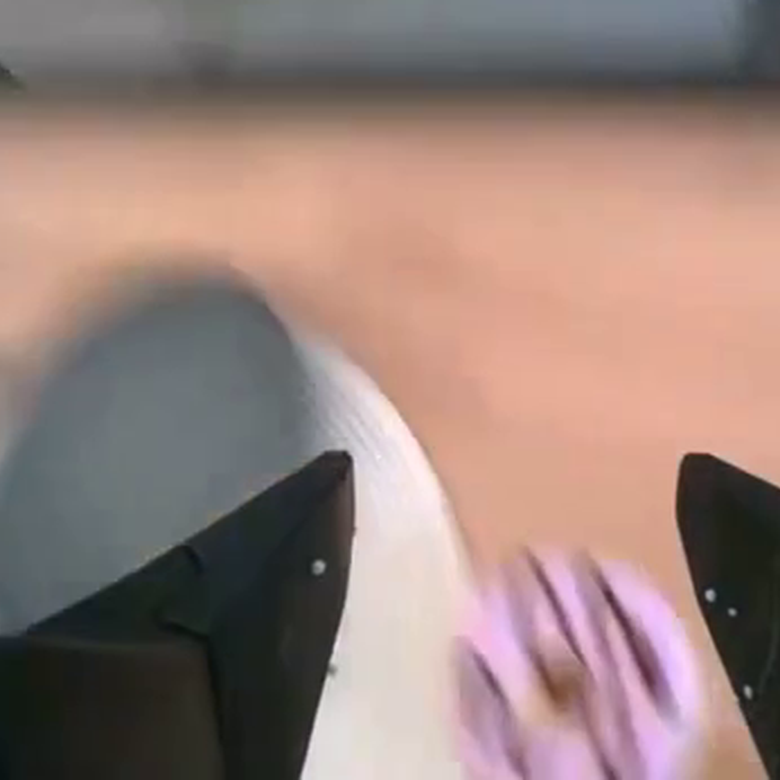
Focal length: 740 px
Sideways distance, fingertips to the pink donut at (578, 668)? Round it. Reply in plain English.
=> The lateral move that lines the hand up with the pink donut at (578, 668) is 0.03 metres right.
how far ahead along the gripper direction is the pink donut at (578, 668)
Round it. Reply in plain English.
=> In the pointing direction, the distance still to close between the jaws and the pink donut at (578, 668) is 0.10 metres.
